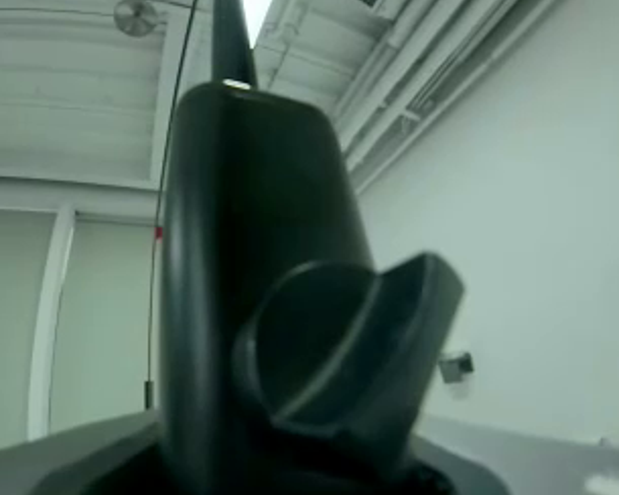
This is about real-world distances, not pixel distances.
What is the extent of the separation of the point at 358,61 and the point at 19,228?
267.7 centimetres

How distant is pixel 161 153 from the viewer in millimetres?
1920

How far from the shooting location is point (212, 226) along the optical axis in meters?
0.07

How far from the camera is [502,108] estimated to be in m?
1.50

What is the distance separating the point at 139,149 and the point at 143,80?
1.997ft

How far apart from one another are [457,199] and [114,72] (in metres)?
2.13

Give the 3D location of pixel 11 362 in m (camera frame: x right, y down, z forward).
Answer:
(-1.887, 0.750, 1.325)

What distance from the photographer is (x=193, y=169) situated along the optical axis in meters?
0.08

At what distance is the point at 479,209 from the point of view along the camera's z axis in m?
1.61

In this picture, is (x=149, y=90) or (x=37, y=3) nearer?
(x=37, y=3)

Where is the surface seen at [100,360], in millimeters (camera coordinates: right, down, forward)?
(-1356, 754, 1644)

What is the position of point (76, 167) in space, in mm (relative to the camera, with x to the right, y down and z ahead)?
(-1712, -624, 1834)

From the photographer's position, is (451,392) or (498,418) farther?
(451,392)

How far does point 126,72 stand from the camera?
1.44 metres

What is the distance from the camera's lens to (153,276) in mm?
2109

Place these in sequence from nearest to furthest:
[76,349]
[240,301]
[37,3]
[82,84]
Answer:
[240,301], [37,3], [82,84], [76,349]

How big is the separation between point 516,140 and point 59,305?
292.4cm

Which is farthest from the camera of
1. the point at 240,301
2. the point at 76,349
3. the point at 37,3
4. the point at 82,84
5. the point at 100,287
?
the point at 100,287

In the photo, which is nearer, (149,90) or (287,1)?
(287,1)

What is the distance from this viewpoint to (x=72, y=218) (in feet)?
6.19

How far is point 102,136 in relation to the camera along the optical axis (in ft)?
5.89

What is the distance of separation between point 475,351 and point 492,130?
1.18 metres

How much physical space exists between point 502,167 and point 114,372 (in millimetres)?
2603
